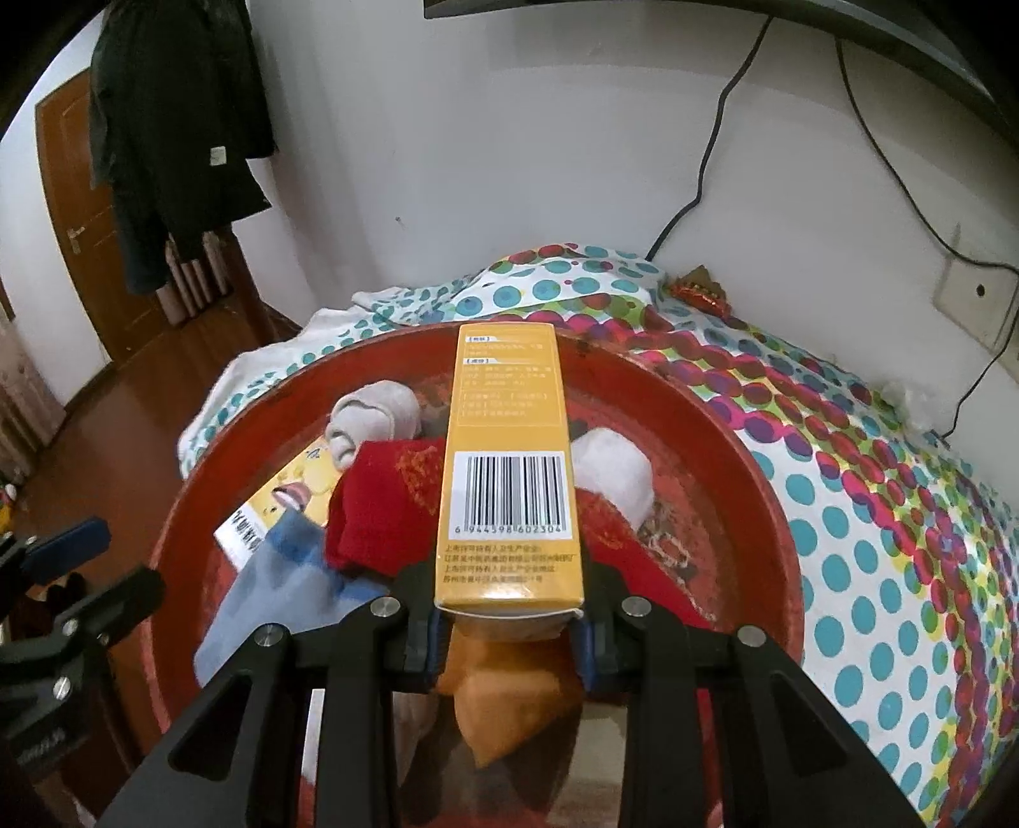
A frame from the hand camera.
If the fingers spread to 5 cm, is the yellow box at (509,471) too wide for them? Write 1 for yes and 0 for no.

0

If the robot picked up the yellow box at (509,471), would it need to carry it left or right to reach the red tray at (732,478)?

right

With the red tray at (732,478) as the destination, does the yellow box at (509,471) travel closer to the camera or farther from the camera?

farther

